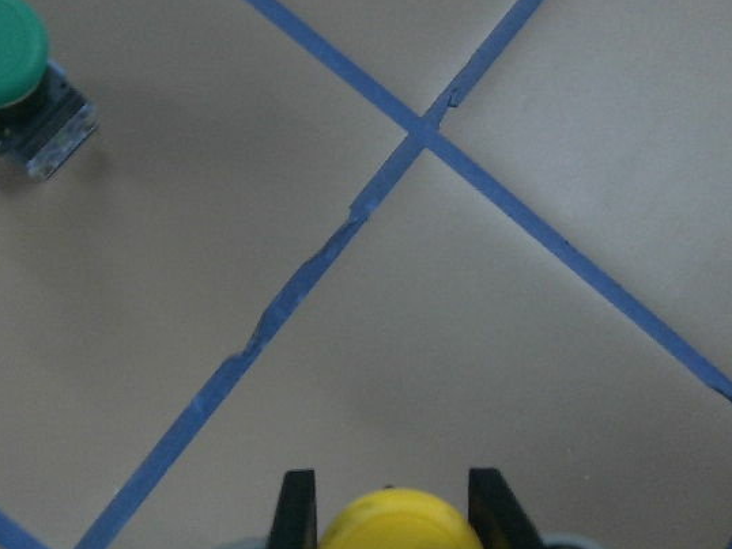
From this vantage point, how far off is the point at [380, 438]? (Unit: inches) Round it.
Close to 11in.

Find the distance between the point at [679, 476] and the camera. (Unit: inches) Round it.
Around 12in.

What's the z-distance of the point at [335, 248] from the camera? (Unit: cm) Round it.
28cm or so.

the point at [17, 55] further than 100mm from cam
yes

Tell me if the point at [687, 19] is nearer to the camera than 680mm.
yes

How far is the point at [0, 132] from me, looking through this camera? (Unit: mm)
Its depth is about 215mm.

